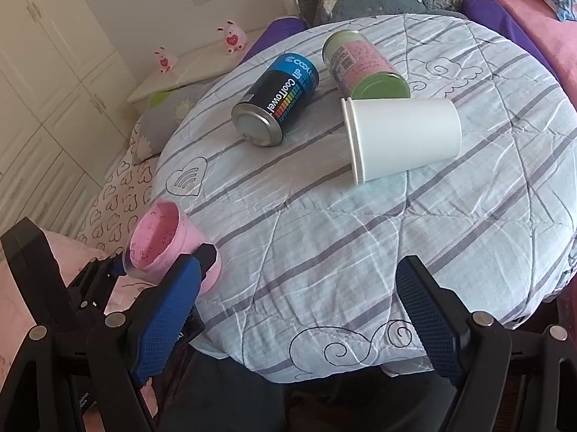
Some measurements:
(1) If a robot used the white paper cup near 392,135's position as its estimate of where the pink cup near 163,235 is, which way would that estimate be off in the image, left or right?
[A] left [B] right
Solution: B
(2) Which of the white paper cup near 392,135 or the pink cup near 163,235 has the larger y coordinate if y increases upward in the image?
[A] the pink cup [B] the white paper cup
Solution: B
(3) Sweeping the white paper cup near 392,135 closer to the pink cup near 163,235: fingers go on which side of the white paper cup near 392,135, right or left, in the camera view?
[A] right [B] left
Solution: A
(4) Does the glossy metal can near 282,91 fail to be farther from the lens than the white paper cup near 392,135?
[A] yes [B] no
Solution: B
